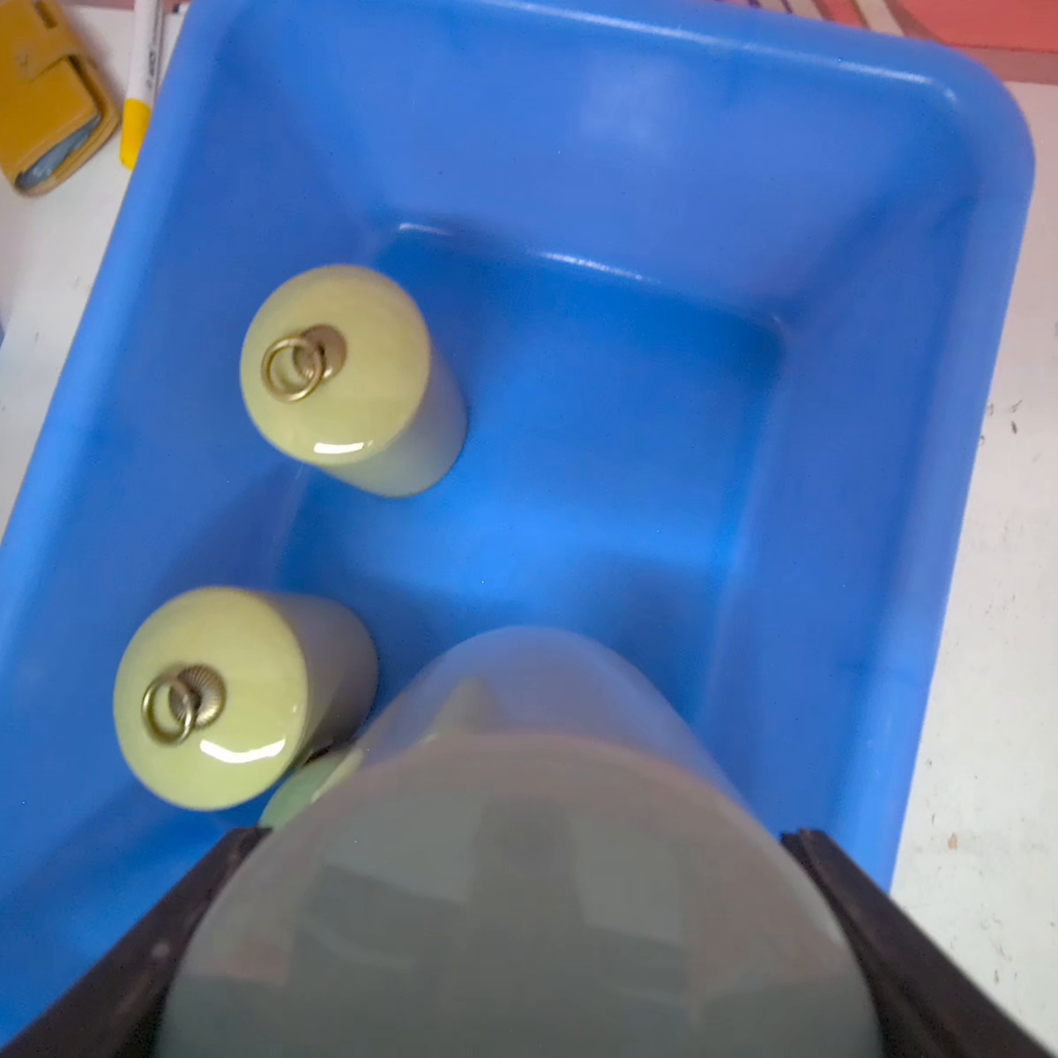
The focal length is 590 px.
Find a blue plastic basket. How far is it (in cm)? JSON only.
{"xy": [691, 211], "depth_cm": 28.2}
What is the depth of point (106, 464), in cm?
23.4
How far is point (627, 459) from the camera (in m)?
0.320
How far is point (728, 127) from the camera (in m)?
0.238
